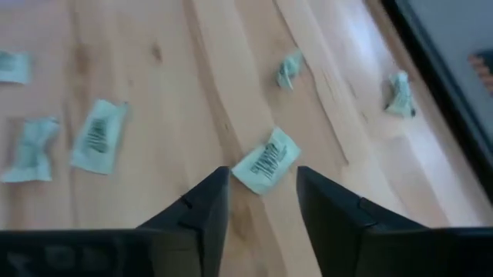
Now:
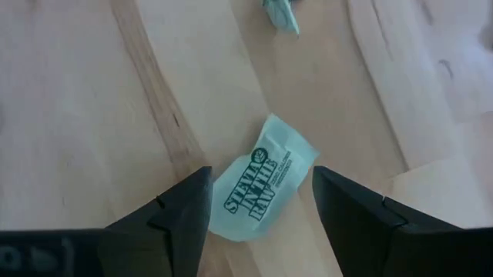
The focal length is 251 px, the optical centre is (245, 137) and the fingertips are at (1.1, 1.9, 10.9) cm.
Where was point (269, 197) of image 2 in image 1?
[275, 167]
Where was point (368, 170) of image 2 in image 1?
[327, 161]
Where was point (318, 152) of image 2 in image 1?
[301, 149]
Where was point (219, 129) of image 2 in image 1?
[249, 131]
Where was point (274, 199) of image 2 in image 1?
[278, 169]
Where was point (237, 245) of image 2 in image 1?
[256, 195]
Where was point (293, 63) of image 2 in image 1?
[288, 104]
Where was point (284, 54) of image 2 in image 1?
[284, 99]
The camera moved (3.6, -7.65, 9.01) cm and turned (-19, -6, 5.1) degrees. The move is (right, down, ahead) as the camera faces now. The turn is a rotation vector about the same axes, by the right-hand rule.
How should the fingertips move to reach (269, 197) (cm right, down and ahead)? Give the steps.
In image 1: (275, 167)
Lens distortion: small
Without the rotation = (275, 167) rotated by (19, 6, -5.1) degrees = (302, 78)
Disparity in y = 78 - 197 = -119 px
Pixels from centre = 78 - 137 = -59 px
Depth = (focal length * move down - pixels from centre * move ahead) / disparity = (251 * (-7.65) - (-59) * 9.01) / (-119) = (-1920.15 - (-531.59)) / (-119) = -1388.56 / (-119) = 11.7 cm
Right of the camera = (x - centre x) * depth / focal length = (269 - 245) * 11.7 / 251 = 1.1 cm
Down from the camera = (y - centre y) * depth / focal length = (197 - 137) * 11.7 / 251 = 2.8 cm
From the fingertips = (right, down, depth) - fingertips = (1.1, 2.8, 11.7) - (1.1, 1.9, 10.9) = (0.0, 0.9, 0.8) cm
Between the fingers? maybe
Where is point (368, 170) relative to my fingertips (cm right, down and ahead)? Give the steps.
In image 1: (327, 161)
Lens distortion: small
Without the rotation = (327, 161) rotated by (19, 6, -5.1) degrees = (358, 66)
Disparity in y = 66 - 170 = -104 px
Pixels from centre = 66 - 137 = -71 px
Depth = (focal length * move down - pixels from centre * move ahead) / disparity = (251 * (-7.65) - (-71) * 9.01) / (-104) = (-1920.15 - (-639.71)) / (-104) = -1280.44 / (-104) = 12.3 cm
Right of the camera = (x - centre x) * depth / focal length = (368 - 245) * 12.3 / 251 = 6.0 cm
Down from the camera = (y - centre y) * depth / focal length = (170 - 137) * 12.3 / 251 = 1.6 cm
From the fingertips = (right, down, depth) - fingertips = (6.0, 1.6, 12.3) - (1.1, 1.9, 10.9) = (4.9, -0.3, 1.4) cm
Between the fingers? no
